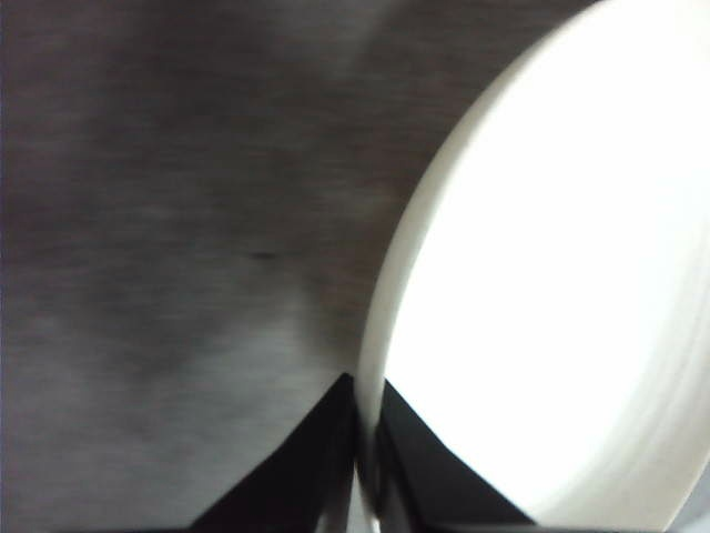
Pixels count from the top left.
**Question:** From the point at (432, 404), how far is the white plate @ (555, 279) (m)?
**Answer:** Around 0.064 m

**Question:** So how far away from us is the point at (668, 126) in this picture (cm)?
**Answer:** Around 17.3 cm

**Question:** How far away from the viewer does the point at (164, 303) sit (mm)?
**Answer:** Around 130 mm

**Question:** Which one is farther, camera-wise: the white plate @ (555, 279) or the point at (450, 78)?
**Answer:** The white plate @ (555, 279)

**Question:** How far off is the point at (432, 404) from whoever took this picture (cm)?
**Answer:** Around 15.8 cm

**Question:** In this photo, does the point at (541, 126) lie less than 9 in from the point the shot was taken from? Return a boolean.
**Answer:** True

